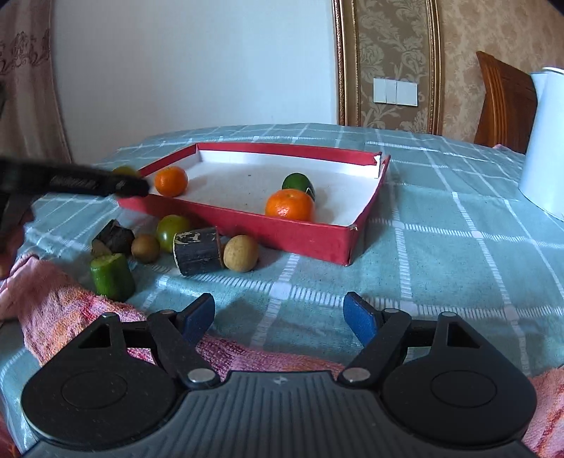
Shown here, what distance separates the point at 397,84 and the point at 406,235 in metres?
0.802

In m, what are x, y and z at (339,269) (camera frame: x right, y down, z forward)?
(0.045, 0.026, 0.195)

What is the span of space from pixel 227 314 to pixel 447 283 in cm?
16.3

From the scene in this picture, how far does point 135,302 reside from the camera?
175mm

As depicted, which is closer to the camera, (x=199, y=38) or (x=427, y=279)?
(x=427, y=279)

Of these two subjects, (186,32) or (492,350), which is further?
(186,32)

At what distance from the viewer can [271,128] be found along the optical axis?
0.646 meters

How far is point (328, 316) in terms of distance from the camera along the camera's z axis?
6.25 inches

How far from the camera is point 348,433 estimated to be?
38 millimetres

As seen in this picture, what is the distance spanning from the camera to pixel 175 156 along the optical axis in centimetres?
39.8

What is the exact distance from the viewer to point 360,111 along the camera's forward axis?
0.813 metres

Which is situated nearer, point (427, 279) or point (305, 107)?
point (427, 279)

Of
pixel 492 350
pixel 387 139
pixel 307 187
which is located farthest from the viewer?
pixel 387 139

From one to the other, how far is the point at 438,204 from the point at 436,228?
60mm

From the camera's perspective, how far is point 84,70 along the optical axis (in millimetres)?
746

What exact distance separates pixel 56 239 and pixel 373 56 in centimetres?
97.5

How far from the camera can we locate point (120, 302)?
0.561 feet

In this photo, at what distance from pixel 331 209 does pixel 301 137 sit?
33.0cm

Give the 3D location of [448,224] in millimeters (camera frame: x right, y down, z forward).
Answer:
(177, -11, 235)

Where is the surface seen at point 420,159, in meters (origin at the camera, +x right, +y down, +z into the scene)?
(0.252, -0.134, 0.408)

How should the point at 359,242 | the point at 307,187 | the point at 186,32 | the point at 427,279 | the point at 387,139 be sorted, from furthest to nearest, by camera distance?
the point at 186,32 → the point at 387,139 → the point at 307,187 → the point at 359,242 → the point at 427,279

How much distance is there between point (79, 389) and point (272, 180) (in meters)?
0.322

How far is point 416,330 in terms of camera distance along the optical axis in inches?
3.17
